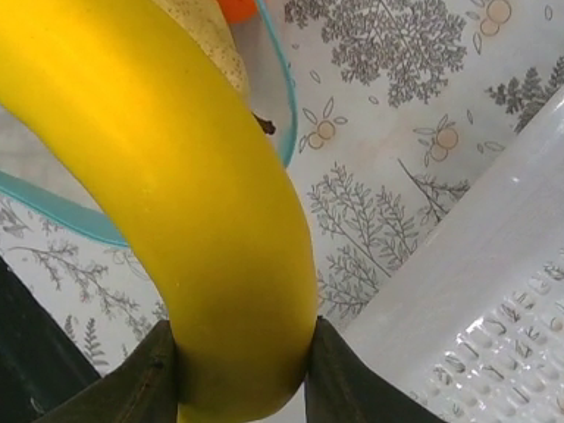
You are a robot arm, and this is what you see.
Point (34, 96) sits 10.2 centimetres from the camera.
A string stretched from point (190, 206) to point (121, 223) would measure 1.6 centimetres.
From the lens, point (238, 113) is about 11.1 centimetres away.
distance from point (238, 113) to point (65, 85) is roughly 3.1 centimetres
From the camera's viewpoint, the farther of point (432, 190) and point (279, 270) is point (432, 190).
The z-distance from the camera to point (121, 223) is 10.9 centimetres.
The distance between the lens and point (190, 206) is 10.3 centimetres.
